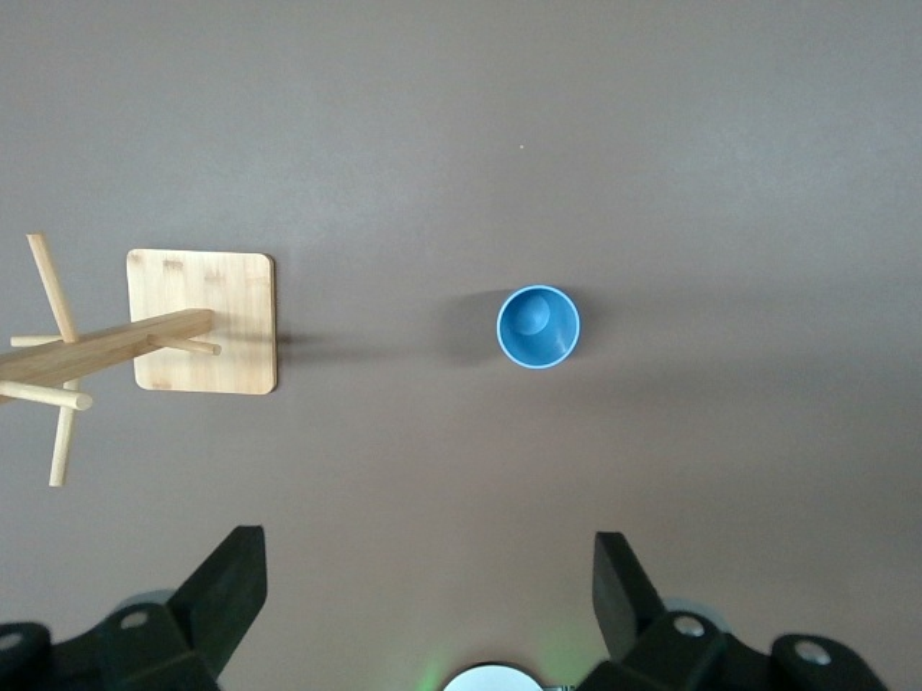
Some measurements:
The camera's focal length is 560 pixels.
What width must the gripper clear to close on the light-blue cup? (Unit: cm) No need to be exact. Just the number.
9
